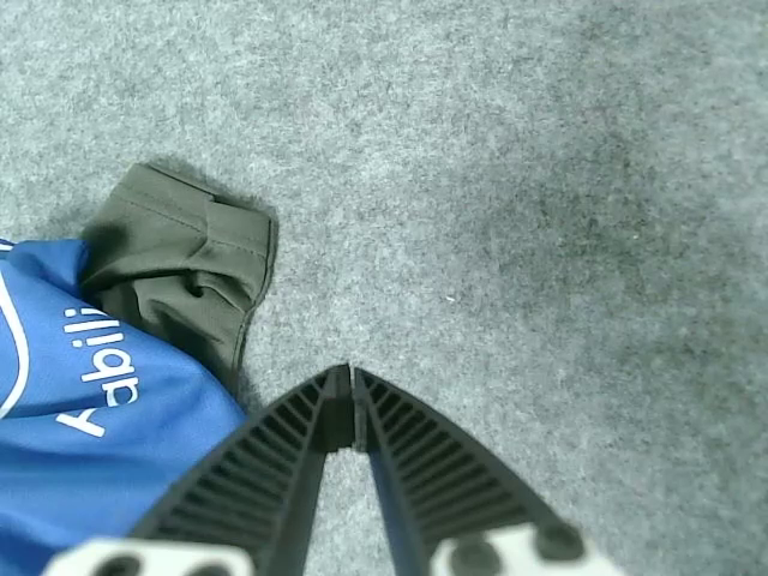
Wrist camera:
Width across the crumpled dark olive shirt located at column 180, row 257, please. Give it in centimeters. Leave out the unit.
8.3

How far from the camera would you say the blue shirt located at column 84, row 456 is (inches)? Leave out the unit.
7.9

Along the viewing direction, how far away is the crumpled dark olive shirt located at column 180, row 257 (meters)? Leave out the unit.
0.225

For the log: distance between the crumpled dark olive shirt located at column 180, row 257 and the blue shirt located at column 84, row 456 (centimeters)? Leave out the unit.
8.3

